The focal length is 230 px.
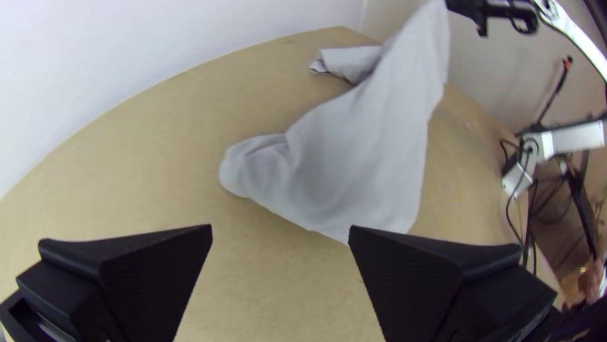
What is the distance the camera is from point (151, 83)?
397mm

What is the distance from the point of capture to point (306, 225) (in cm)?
25.5

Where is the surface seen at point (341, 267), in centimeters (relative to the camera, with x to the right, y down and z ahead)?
(4.3, 10.4, 23.6)

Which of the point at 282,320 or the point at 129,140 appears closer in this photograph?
the point at 282,320

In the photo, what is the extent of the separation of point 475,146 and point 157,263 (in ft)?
1.87

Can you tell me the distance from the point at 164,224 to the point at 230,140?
152 millimetres

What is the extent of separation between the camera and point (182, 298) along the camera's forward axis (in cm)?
7.1

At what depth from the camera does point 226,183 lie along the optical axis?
0.28 metres

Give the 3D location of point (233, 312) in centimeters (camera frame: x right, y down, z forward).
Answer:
(-6.5, 14.0, 19.1)

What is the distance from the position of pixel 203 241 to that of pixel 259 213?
0.17 m

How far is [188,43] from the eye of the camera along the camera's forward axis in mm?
411

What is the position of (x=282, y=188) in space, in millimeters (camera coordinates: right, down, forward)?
(-24, 21, 273)

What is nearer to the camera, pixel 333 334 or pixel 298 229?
pixel 333 334

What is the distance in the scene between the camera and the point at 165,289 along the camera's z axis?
59 millimetres

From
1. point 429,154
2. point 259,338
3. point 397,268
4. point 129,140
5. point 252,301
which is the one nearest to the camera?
point 397,268

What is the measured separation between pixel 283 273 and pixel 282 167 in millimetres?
125

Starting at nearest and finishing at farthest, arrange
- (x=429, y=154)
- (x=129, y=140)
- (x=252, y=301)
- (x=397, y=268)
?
(x=397, y=268) < (x=252, y=301) < (x=129, y=140) < (x=429, y=154)

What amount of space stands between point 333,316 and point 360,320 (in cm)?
3.1

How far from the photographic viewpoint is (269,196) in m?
0.27

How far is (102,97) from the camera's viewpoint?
31.4 centimetres

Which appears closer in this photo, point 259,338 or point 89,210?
point 259,338

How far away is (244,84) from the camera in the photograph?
41.6cm

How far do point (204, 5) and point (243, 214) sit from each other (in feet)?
1.47
